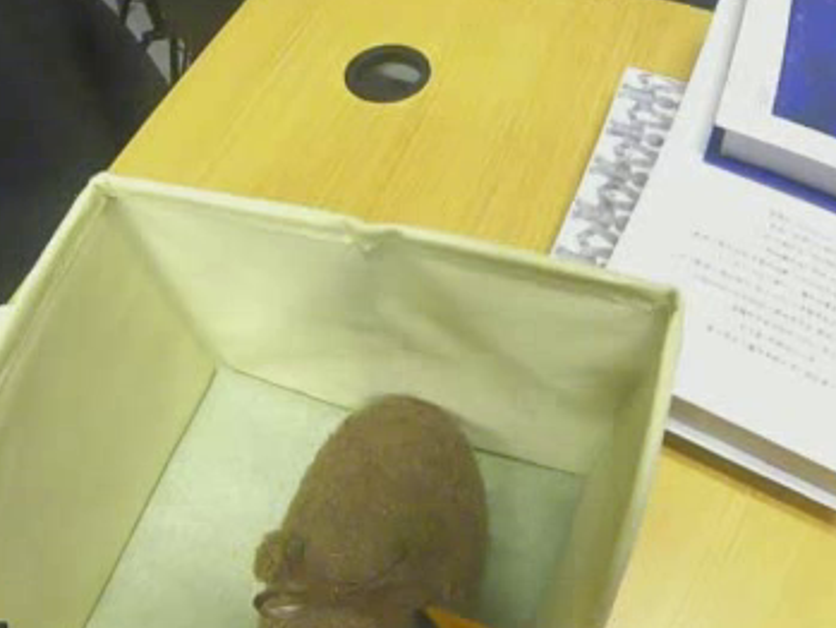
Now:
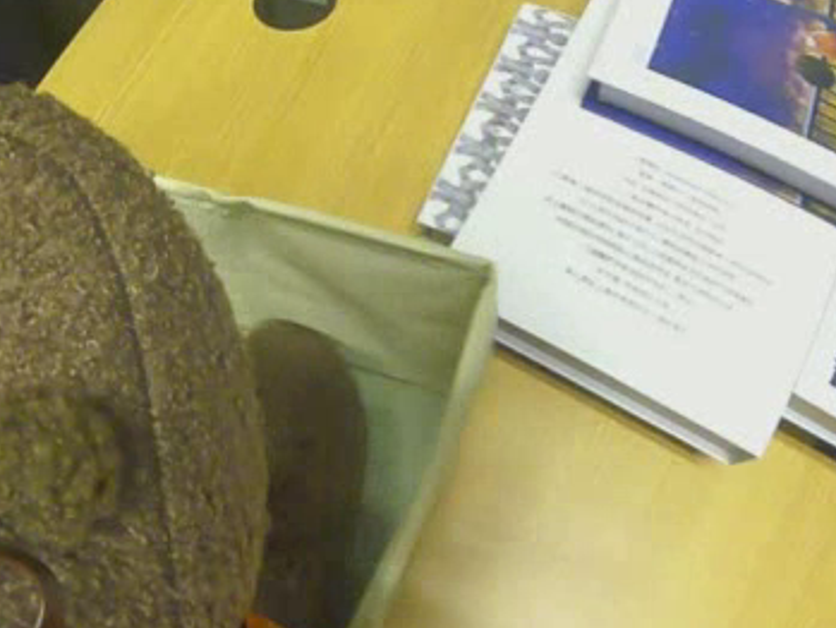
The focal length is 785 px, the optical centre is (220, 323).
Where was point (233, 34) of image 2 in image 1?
[324, 108]
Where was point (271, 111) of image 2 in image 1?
[368, 186]
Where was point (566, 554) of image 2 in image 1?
out of view
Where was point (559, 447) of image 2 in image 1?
[696, 529]
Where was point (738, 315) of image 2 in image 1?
out of view
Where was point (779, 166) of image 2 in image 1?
out of view
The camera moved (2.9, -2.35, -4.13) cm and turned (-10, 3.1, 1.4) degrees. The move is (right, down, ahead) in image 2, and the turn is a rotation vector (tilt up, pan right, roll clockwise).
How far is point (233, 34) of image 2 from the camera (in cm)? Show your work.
Same point in image 1: (324, 108)
Lens distortion: too large to triangulate
Estimated depth ≈ 49.4 cm
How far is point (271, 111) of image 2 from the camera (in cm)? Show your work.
Same point in image 1: (368, 186)
Lens distortion: too large to triangulate
Estimated depth ≈ 46.4 cm
